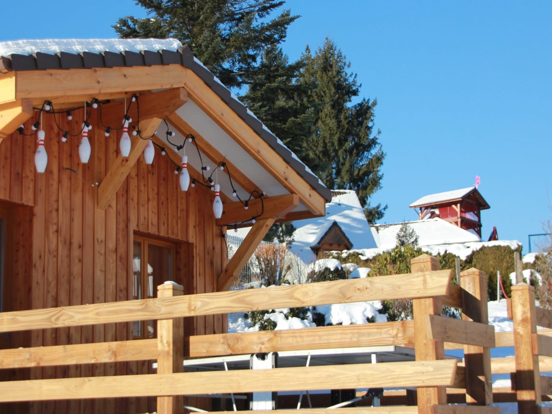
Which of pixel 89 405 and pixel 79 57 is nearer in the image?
pixel 79 57

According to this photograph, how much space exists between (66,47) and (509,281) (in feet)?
62.9

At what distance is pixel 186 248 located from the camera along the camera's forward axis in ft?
30.6

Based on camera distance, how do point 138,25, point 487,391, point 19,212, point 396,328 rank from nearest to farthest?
1. point 396,328
2. point 487,391
3. point 19,212
4. point 138,25

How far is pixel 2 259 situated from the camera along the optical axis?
6853 millimetres

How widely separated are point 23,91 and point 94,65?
2.44ft

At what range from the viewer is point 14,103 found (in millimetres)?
5397

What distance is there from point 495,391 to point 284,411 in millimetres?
3248

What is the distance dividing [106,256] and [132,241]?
0.44 meters

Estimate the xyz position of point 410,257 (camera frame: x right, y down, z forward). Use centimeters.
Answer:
(360, 136, 2013)

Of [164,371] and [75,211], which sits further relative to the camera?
[75,211]

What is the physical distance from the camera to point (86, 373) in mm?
7372

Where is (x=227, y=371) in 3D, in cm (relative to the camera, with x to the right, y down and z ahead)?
(-31, 103, 474)

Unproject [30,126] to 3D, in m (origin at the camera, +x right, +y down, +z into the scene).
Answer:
(-2.30, -0.76, 6.99)

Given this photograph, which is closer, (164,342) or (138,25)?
(164,342)

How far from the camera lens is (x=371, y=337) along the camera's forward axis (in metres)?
4.48

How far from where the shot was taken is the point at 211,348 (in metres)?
4.99

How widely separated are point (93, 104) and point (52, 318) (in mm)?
2687

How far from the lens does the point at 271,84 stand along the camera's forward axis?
847 inches

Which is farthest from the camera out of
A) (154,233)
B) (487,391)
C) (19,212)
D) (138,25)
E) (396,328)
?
(138,25)

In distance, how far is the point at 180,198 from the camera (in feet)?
30.2

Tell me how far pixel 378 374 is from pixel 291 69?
1876 cm

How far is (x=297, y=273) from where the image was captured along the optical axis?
799 inches
